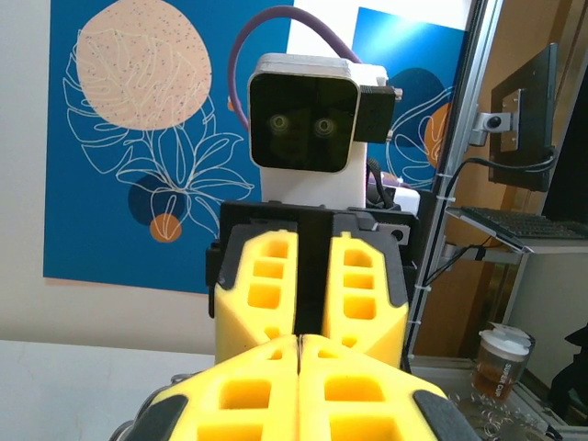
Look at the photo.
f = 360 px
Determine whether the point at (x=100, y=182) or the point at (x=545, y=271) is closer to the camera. The point at (x=100, y=182)
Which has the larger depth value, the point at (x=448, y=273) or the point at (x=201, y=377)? The point at (x=448, y=273)
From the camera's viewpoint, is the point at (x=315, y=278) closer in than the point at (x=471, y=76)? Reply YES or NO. YES
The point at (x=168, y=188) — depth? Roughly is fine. 0.71 m
